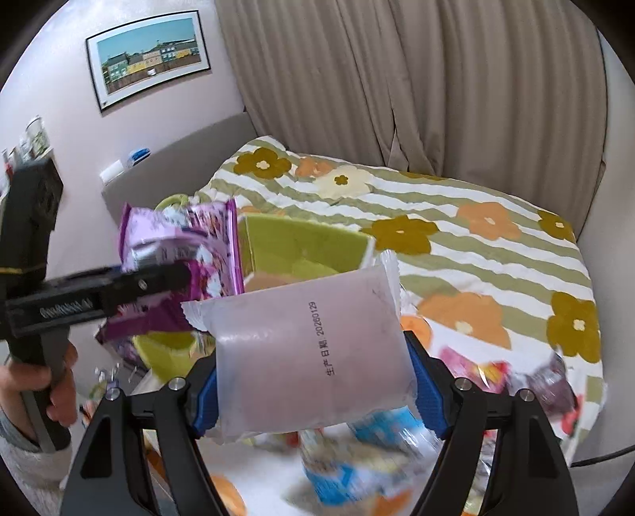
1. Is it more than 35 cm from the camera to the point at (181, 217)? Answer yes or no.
No.
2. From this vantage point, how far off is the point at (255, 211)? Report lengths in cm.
101.1 cm.
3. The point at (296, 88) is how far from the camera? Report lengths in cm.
115.7 cm.
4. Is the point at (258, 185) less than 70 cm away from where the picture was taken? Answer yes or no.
No.
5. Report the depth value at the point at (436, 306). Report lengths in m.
0.579 m.
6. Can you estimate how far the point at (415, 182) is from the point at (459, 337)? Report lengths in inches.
35.2 in.
